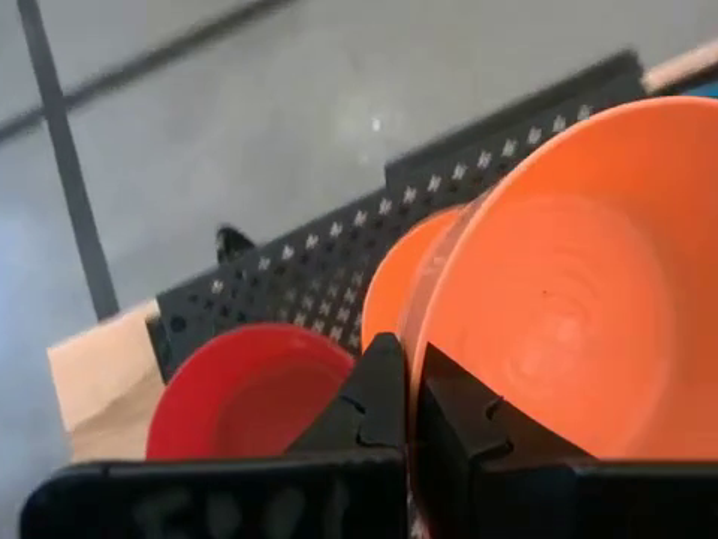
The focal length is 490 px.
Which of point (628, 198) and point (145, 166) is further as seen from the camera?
point (145, 166)

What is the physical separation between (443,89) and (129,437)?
122.4 centimetres

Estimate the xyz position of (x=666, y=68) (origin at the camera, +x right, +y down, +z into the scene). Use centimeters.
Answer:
(26.3, -17.3, 40.9)

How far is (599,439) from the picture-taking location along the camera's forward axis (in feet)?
0.468

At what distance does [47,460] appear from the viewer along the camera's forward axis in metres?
1.337

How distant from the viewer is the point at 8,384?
4.632ft

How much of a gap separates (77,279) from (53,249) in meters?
0.137

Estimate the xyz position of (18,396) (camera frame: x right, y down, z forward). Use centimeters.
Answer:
(-98.4, 36.5, 139.7)

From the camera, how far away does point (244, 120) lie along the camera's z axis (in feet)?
4.769

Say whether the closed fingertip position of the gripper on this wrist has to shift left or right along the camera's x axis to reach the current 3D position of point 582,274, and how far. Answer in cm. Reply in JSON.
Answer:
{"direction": "right", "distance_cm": 5.3}

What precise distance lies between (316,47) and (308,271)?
135.8 centimetres

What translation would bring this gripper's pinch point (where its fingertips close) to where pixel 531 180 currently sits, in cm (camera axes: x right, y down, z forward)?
(3.3, -4.3, 1.5)

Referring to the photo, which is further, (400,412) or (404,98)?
(404,98)

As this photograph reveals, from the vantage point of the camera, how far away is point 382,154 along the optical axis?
1.349 m

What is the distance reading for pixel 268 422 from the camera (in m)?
0.255

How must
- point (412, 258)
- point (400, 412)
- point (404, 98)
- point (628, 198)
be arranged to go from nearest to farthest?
1. point (400, 412)
2. point (628, 198)
3. point (412, 258)
4. point (404, 98)

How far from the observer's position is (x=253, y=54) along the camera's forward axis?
59.04 inches

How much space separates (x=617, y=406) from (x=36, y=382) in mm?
1631

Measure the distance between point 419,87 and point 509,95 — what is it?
24.9cm

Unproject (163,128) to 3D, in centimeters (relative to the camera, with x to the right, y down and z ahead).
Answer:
(-60.2, -43.6, 150.1)

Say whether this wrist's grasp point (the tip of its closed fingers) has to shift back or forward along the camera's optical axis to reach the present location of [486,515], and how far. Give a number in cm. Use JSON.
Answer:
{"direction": "back", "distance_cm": 5.2}

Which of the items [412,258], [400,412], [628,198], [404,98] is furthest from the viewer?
[404,98]

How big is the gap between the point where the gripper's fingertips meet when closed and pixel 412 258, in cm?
12.7

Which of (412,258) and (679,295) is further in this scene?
(412,258)

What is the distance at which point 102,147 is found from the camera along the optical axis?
1526 mm

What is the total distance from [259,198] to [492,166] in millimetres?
1170

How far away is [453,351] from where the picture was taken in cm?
13.0
